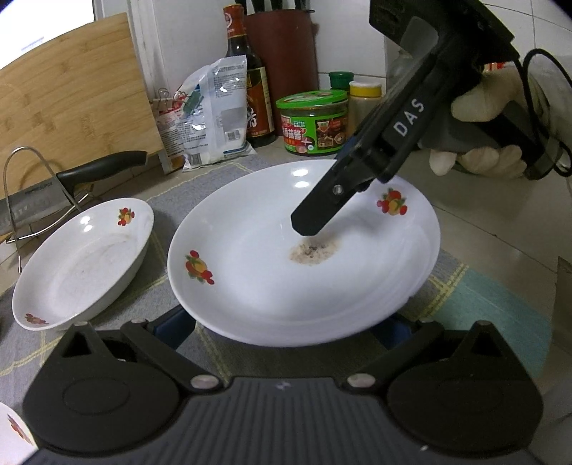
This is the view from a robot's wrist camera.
So which is further, the plate located at (250,293) or the spot at pixel (98,197)?
a. the plate located at (250,293)
b. the spot at pixel (98,197)
b.
So which is further, the spot at pixel (350,387) or the spot at pixel (191,20)?
a. the spot at pixel (350,387)
b. the spot at pixel (191,20)
b.
So which is further, the spot at pixel (197,60) or the spot at pixel (381,21)?
a. the spot at pixel (197,60)
b. the spot at pixel (381,21)
a.
